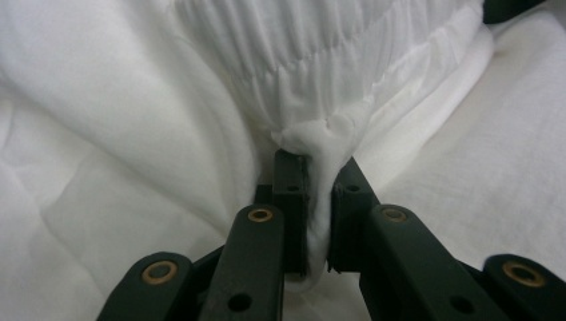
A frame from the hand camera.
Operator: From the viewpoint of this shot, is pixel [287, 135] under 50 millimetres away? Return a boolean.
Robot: False
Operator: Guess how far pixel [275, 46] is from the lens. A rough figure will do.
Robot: About 89 millimetres
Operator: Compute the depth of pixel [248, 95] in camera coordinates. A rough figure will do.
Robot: About 97 millimetres
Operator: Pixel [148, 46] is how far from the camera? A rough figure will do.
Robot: About 111 millimetres
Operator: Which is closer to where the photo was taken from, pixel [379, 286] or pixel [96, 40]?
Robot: Pixel [379, 286]
